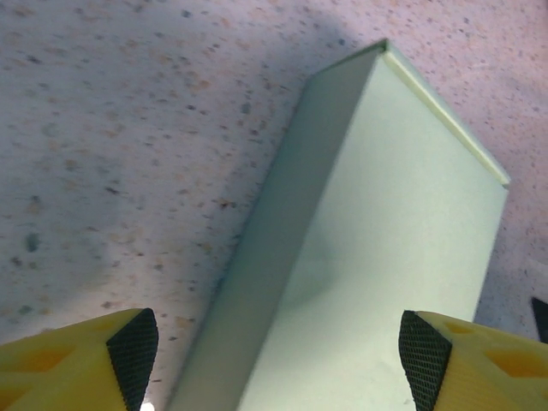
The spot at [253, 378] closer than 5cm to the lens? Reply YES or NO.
NO.
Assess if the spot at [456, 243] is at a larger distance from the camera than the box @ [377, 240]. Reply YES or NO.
YES.
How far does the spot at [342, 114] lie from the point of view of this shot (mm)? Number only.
114
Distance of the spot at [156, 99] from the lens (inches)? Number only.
4.5
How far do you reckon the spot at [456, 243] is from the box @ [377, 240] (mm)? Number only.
48
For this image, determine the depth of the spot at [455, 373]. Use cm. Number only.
6.6
